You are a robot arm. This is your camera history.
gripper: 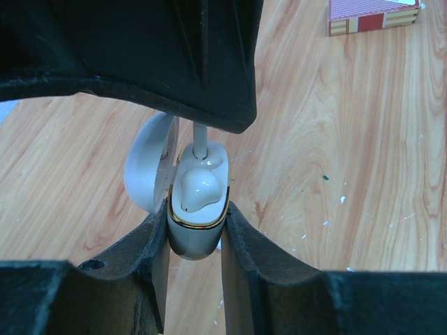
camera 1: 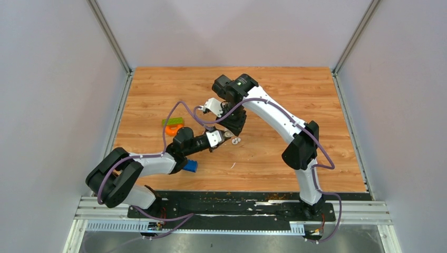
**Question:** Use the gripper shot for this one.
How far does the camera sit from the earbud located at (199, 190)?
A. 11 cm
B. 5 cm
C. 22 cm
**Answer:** A.

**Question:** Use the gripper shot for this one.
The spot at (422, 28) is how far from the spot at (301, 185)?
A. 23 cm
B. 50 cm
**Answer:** A.

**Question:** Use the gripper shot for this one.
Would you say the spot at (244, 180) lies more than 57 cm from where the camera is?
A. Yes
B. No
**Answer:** B.

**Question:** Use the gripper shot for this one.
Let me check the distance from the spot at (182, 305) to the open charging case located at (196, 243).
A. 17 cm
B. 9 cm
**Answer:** A.

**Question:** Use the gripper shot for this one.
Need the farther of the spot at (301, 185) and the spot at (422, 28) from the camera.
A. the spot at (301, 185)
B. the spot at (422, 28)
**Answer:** B.

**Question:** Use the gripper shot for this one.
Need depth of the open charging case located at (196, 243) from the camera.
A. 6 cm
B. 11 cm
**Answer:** B.

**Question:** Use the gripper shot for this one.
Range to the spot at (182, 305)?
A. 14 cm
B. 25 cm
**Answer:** B.

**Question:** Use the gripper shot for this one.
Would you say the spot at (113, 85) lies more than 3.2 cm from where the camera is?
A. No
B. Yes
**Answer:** B.

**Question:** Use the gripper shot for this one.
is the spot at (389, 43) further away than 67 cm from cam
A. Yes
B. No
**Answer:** B.

